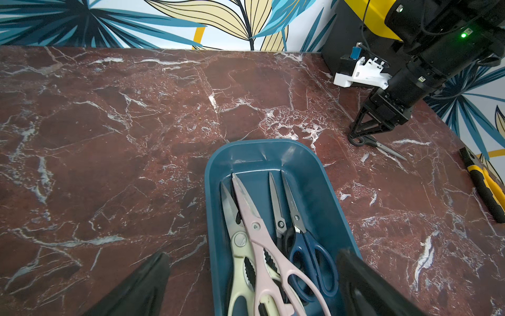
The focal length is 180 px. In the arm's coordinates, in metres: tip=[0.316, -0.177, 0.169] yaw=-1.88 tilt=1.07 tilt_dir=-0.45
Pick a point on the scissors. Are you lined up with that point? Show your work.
Scissors: pixel (260, 238)
Where the gripper would land if lowered straight down: (222, 270)
Offset right in the image ≈ 0.042 m
Offset up in the image ≈ 0.031 m
Image right, in the arm's axes = (cos(yaw), sin(yaw)) = (cos(-1.88), sin(-1.88)) = (-0.304, -0.953)
Image up, in the arm's axes = (-sin(yaw), cos(yaw)) = (0.953, -0.304)
Move = offset right · image right + offset up · image up = 0.042 · (-0.304, -0.953) + 0.031 · (0.953, -0.304) = (0.017, -0.049) m
Goal = tip + move = (0.316, -0.177) + (0.017, -0.049) = (0.333, -0.226) m
Distance to move = √(0.017² + (-0.049)²) = 0.052 m
Lined up (within 0.02 m)? 0.052 ≥ 0.02, so no
